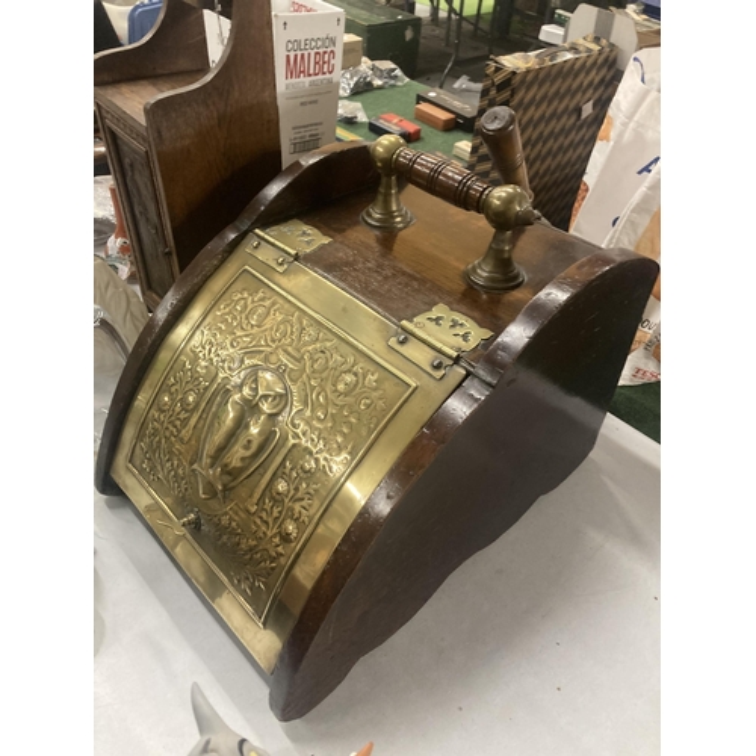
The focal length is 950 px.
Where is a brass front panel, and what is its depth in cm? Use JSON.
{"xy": [269, 436], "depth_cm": 73.2}
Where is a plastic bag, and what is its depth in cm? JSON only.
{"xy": [628, 195], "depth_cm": 110.4}
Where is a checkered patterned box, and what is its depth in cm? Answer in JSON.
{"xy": [551, 117], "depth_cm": 114.9}
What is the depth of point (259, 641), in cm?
71.8
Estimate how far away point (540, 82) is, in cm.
108.1
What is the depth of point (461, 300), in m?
0.75
